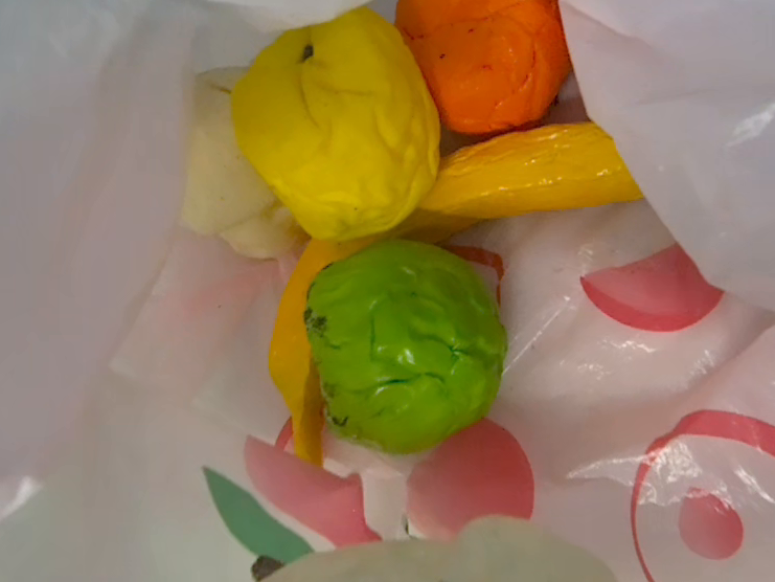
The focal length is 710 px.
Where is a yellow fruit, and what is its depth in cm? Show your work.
Location: (336, 115)
Edges: (254, 169), (427, 90)
Size in the image = sqrt((427 - 254)^2 + (169 - 90)^2) = 190 px
Actual size ≈ 6.0 cm
Distance = focal length * actual size / size in the image = 710 * 6.0 / 190 = 22.4 cm
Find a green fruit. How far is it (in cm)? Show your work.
Location: (405, 329)
Edges: (316, 368), (500, 321)
Size in the image = sqrt((500 - 316)^2 + (368 - 321)^2) = 190 px
Actual size ≈ 6.5 cm
Distance = focal length * actual size / size in the image = 710 * 6.5 / 190 = 24.3 cm
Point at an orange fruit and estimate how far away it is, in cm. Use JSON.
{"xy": [475, 19], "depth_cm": 24.1}
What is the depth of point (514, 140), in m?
0.25
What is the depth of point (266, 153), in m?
0.22
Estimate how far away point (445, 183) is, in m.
0.26
